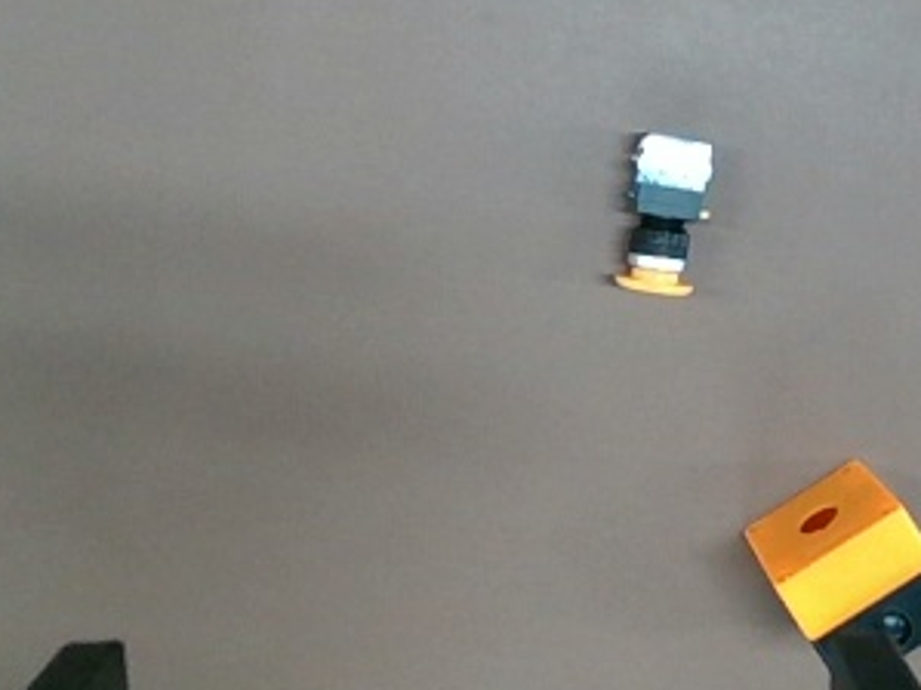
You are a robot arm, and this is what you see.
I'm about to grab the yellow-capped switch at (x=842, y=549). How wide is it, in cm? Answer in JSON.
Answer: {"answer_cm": 7.2}
